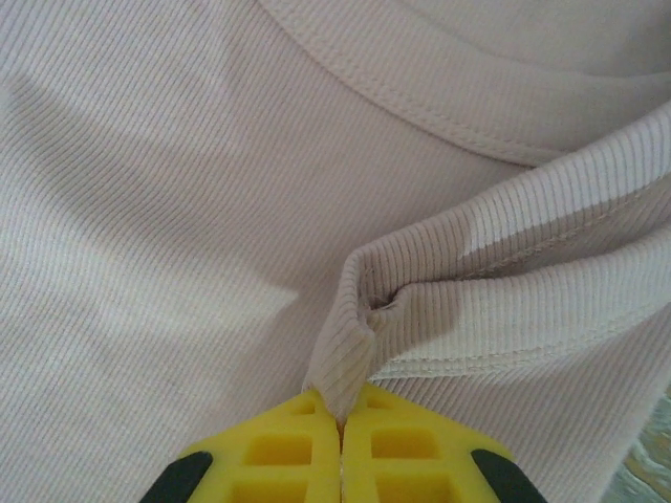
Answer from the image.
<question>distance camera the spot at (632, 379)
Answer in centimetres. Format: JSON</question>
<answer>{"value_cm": 10.2}</answer>
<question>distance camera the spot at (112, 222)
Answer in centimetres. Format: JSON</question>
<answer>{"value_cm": 11.1}</answer>
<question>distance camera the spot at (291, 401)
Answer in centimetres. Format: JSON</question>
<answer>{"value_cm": 8.2}</answer>
